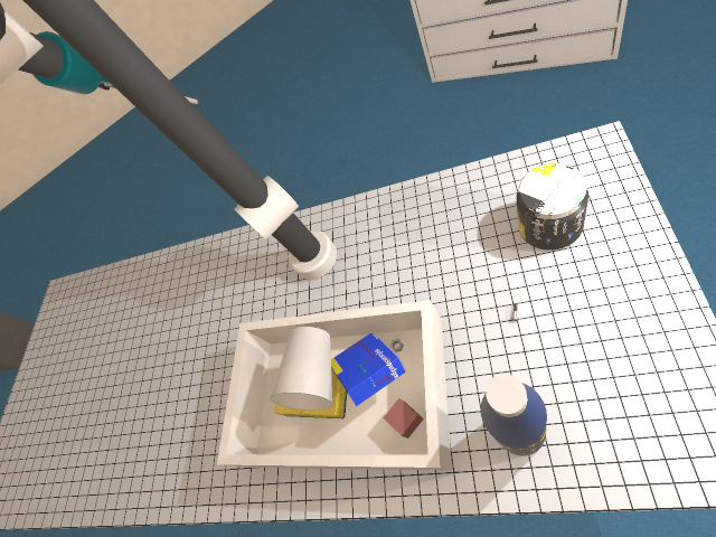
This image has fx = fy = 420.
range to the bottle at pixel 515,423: 358 millimetres
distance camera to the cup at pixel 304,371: 524 millimetres
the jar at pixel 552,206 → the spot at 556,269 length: 104 millimetres
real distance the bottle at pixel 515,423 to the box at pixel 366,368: 216 millimetres
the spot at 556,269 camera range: 585 millimetres
